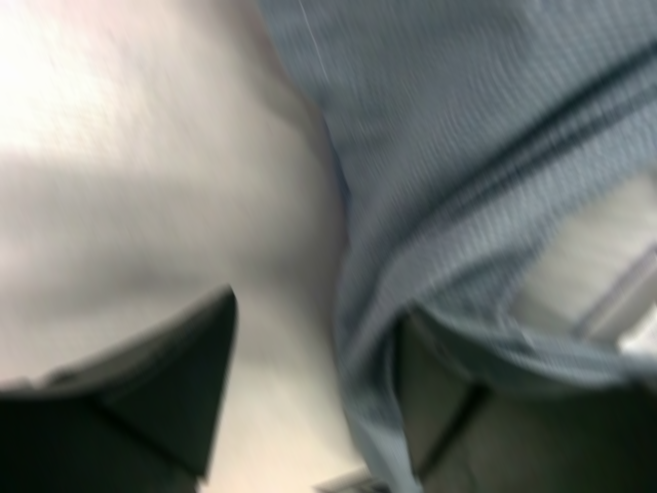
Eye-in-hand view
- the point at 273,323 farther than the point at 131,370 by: 16.3 cm.
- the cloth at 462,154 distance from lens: 13.5 cm.
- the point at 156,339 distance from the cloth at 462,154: 10.9 cm.
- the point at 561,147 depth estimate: 11.9 cm.
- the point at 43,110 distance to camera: 15.7 cm.
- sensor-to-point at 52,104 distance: 15.9 cm.
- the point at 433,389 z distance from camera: 8.5 cm.
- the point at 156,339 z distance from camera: 9.6 cm.
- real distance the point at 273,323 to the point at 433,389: 16.5 cm.
